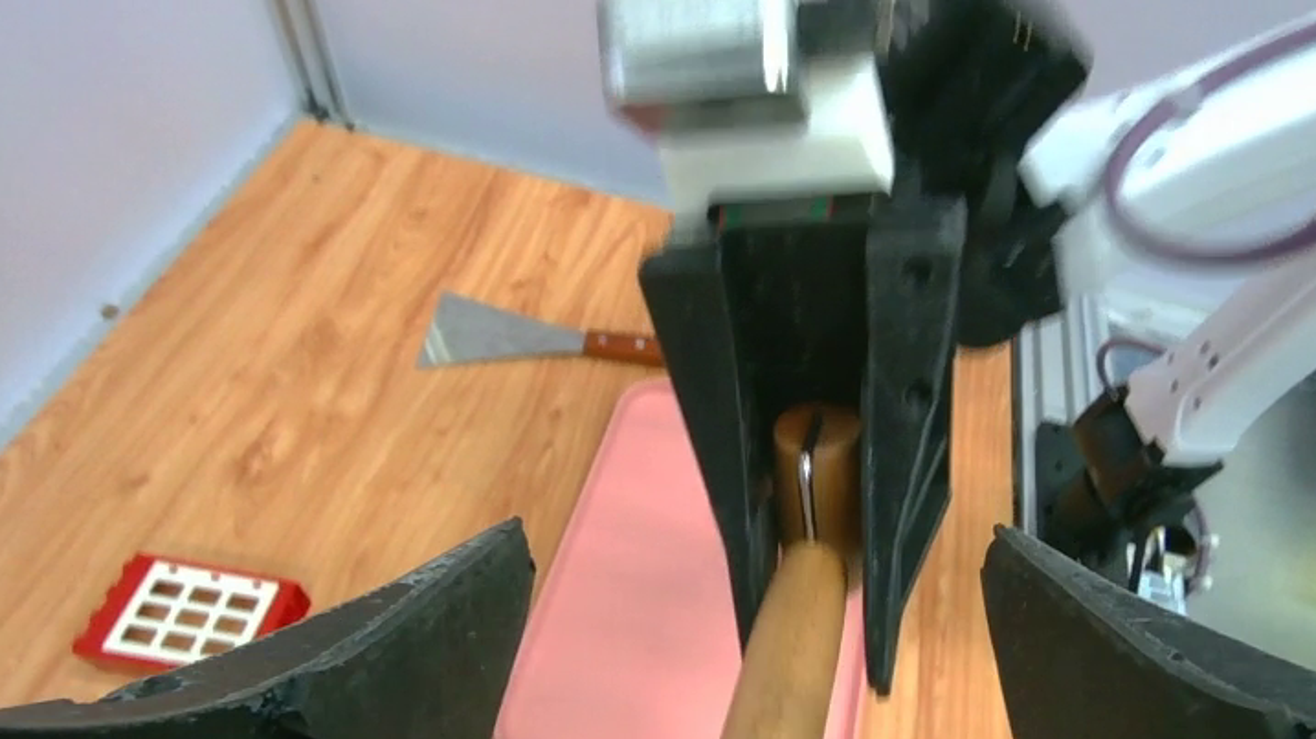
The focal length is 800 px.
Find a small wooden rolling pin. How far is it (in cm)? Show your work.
Pixel: (779, 710)
Endpoints: (748, 639), (837, 655)
Size in pixels = sqrt((837 - 748)^2 + (655 - 639)^2) = 90 px
Real size ≈ 2.3 cm
Distance = focal length * real size / size in pixels = 800 * 2.3 / 90 = 20.4 cm
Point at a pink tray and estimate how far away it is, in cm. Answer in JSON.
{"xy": [626, 661], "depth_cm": 51.5}
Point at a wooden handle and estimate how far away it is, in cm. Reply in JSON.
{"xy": [615, 347], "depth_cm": 64.7}
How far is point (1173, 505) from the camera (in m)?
0.54
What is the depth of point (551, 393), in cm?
62.5
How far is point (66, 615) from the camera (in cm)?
47.4
